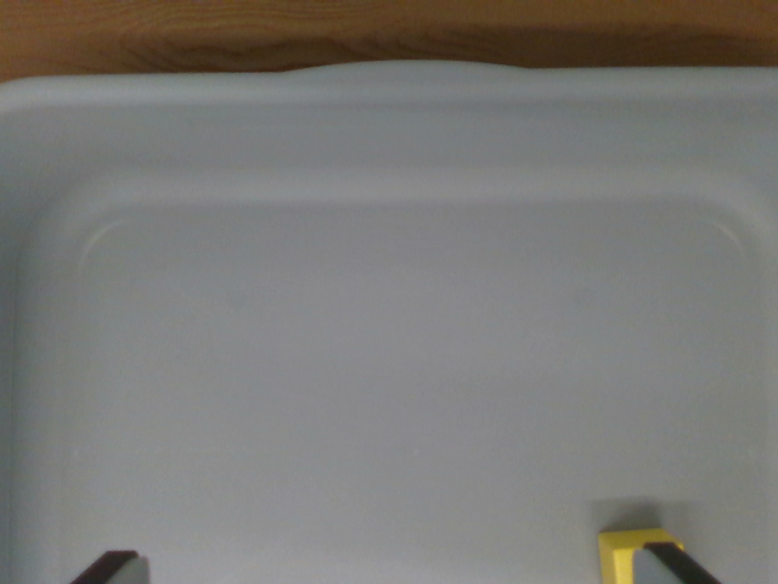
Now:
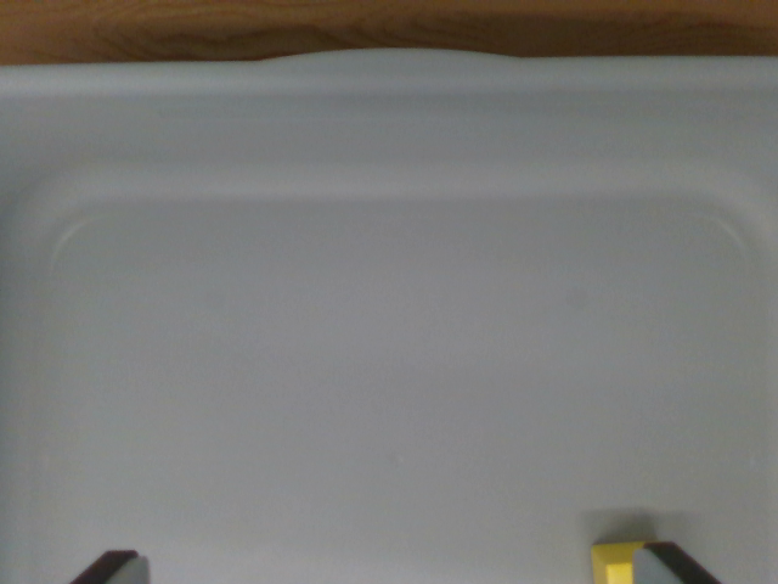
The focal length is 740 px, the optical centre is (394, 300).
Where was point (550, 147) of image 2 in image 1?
[557, 153]
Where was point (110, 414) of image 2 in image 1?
[136, 409]
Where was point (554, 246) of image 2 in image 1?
[561, 247]
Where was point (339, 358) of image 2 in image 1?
[356, 355]
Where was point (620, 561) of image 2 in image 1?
[626, 546]
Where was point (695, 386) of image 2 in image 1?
[697, 380]
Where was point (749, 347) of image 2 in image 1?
[747, 343]
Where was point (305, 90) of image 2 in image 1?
[329, 100]
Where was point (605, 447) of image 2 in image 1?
[611, 439]
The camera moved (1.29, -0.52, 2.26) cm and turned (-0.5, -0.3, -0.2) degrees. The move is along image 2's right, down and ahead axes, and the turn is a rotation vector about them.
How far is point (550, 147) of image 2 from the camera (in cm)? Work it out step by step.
Match in image 1: (557, 153)
Lens distortion: small
Corrected for the turn = (557, 153) rotated by (0.5, 0.3, 0.2) degrees = (562, 147)
Parallax in x = 562 - 550 = 12 px
Pixels from centre = 562 - 394 = 168 px
Depth = (focal length · move right - pixels from centre · move ahead) / parallax = (740 · 1.29 - 168 · 2.26) / 12 = (954.6 - 379.68) / 12 = 574.92 / 12 = 47.9 cm
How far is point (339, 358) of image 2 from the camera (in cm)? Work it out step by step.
Match in image 1: (356, 355)
Lens distortion: small
Corrected for the turn = (356, 355) rotated by (0.5, 0.3, 0.2) degrees = (360, 348)
Parallax in x = 360 - 339 = 21 px
Pixels from centre = 360 - 394 = -34 px
Depth = (focal length · move right - pixels from centre · move ahead) / parallax = (740 · 1.29 - (-34) · 2.26) / 21 = (954.6 - (-76.84)) / 21 = 1031.44 / 21 = 49.1 cm
